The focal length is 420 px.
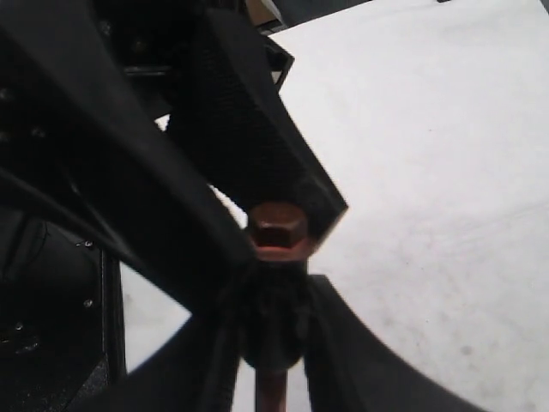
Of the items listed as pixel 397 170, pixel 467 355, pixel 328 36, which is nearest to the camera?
pixel 467 355

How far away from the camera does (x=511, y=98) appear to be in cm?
49.0

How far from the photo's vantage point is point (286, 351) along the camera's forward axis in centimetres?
11.3

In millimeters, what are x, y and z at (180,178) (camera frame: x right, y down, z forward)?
(-20, -2, 88)

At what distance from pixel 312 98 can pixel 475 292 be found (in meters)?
0.307

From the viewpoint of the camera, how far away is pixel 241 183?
0.127 m

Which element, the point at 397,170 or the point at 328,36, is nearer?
the point at 397,170

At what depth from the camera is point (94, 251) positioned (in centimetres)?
46.0

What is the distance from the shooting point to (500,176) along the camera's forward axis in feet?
1.425

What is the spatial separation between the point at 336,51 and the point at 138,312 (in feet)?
1.403

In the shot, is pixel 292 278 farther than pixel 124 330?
No

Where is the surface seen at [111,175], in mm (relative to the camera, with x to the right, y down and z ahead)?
(-36, -3, 92)

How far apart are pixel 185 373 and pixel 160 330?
37.0 centimetres

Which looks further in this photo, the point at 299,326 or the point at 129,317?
the point at 129,317

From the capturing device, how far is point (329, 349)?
8.1 centimetres

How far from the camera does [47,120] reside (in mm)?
90

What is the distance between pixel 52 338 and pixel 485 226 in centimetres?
43.2

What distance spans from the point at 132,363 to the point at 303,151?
35.9 cm

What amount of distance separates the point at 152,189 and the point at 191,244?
0.014 meters

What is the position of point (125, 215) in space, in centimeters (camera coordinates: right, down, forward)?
(-3.4, 0.6, 9.4)

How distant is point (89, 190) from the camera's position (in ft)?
0.323

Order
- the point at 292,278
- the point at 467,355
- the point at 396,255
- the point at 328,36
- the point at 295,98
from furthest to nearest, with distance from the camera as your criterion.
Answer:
1. the point at 328,36
2. the point at 295,98
3. the point at 396,255
4. the point at 467,355
5. the point at 292,278

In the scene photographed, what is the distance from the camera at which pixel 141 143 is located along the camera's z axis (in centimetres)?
8.8
